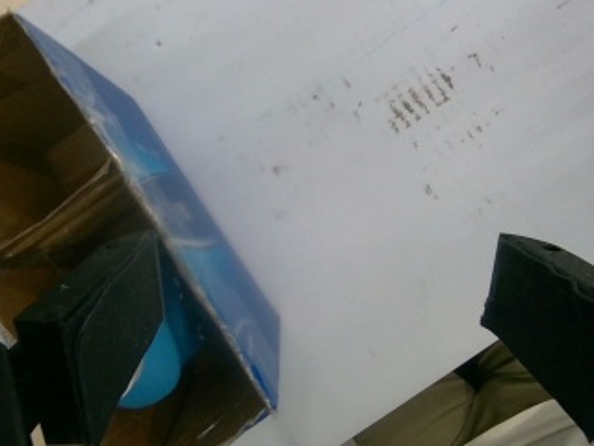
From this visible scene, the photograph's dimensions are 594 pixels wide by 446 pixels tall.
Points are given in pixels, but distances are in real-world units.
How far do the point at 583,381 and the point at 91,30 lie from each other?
42.0cm

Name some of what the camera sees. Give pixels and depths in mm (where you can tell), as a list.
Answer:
- bottle [160,370]: 224 mm
- box [197,251]

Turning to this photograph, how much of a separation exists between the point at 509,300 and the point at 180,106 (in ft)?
1.106

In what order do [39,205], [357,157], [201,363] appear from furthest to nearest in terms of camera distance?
[357,157], [201,363], [39,205]

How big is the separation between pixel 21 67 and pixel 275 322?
26.0 centimetres

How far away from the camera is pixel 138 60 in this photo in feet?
1.180

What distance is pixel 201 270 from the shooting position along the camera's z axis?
0.750 feet

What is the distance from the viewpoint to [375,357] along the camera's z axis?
1.288 feet

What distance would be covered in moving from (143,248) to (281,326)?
0.309m

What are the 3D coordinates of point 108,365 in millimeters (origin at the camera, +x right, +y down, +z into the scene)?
(-35, 26, 73)

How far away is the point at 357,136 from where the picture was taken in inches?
14.87

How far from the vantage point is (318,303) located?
0.385 meters

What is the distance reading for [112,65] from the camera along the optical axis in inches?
14.10

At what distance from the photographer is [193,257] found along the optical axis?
9.05 inches

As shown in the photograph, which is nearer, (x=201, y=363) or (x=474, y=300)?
(x=201, y=363)

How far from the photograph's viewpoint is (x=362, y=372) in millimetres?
393

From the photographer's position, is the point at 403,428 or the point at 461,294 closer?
the point at 461,294

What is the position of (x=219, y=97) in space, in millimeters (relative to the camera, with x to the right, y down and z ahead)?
(-71, -115, 366)
